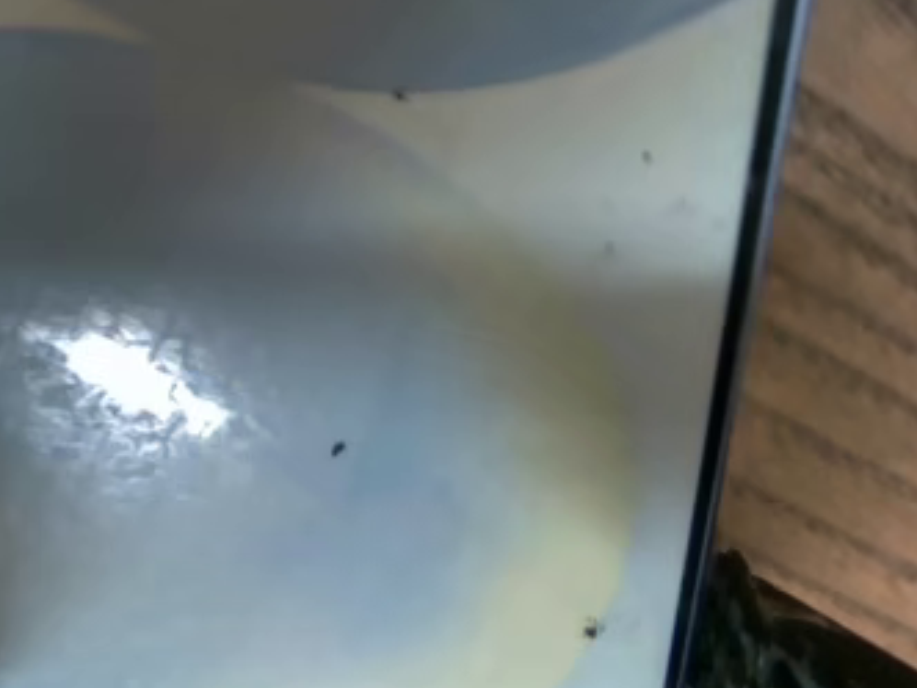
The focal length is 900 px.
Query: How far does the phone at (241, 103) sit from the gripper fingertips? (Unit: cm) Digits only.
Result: 5.6
